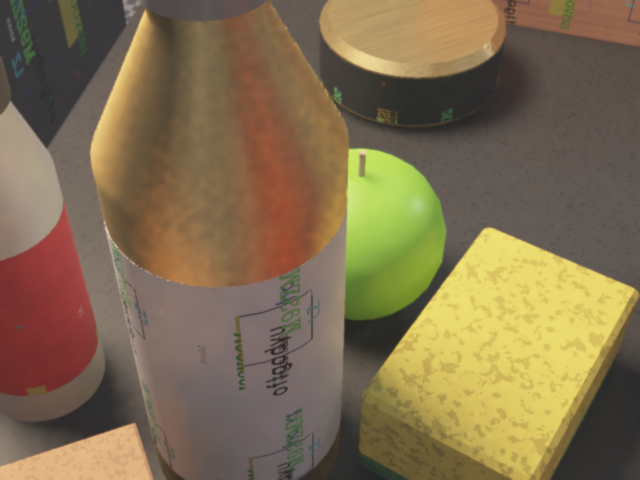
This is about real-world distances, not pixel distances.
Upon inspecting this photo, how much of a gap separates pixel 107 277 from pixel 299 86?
18.5 cm

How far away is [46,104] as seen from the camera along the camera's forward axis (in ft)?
2.896

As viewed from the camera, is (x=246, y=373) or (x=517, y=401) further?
(x=517, y=401)

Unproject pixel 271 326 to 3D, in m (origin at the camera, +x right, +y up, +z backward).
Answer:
(-0.012, -0.021, -0.233)

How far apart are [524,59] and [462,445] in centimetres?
25.3

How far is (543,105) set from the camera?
44.4 centimetres

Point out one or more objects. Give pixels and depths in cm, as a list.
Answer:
- sponge [495,368]: 29.1 cm

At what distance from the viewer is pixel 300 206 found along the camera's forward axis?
8.31 inches

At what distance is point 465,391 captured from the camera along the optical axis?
285mm

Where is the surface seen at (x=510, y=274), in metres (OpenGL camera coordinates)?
(0.063, -0.012, -0.318)

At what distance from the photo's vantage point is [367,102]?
1.391 ft

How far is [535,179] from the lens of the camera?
0.408 meters

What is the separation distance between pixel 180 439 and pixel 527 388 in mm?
104

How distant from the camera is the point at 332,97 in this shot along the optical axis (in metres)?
0.441

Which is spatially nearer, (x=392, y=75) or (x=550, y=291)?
(x=550, y=291)

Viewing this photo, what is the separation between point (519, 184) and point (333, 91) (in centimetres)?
9.6

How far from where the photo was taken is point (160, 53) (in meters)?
0.196

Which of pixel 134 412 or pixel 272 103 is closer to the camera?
pixel 272 103
